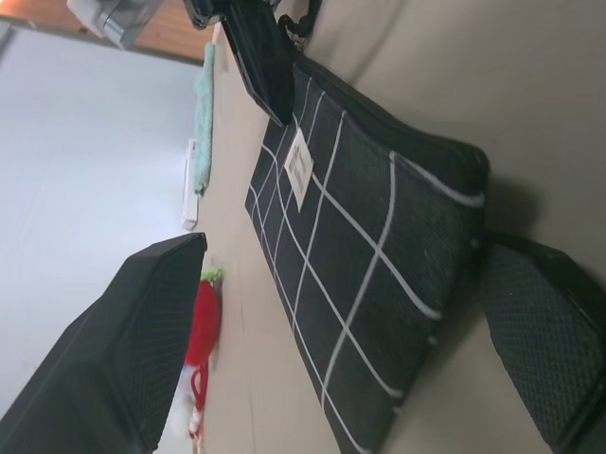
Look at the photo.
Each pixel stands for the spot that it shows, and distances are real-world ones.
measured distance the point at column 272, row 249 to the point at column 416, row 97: 5.0 inches
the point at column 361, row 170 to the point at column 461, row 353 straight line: 2.4 inches
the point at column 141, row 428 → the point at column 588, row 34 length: 4.7 inches
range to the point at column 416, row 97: 5.1 inches
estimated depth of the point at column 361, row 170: 4.8 inches
